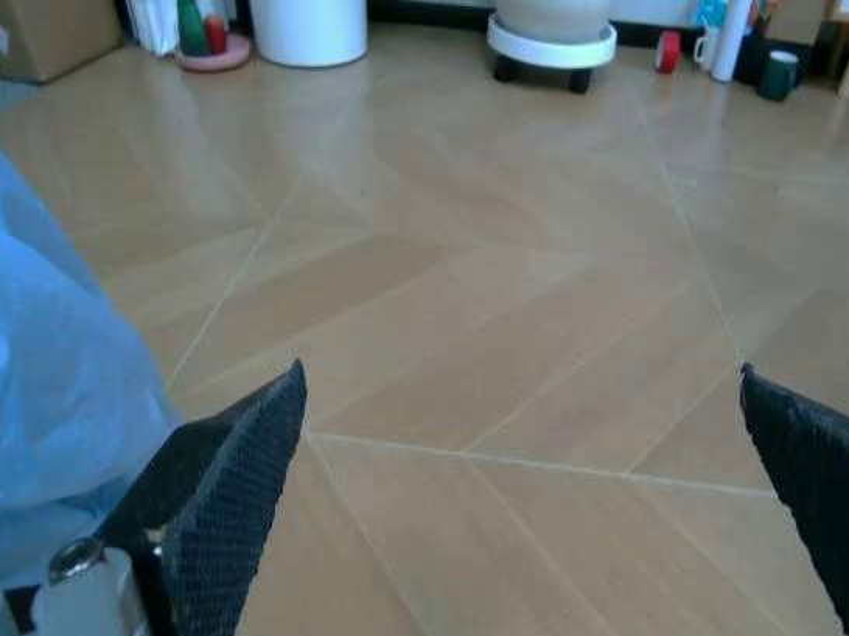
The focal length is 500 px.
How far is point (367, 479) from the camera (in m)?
0.597
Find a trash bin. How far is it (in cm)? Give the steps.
Location: (297, 31)
Opposite edges: (255, 33), (366, 33)
Size in pixels = 366 - 255 = 111 px
Actual size ≈ 32.4 cm
Depth = focal length × actual size / size in pixels = 500 × 32.4 / 111 = 145.9 cm
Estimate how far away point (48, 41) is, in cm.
128.5
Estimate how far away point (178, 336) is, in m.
0.728
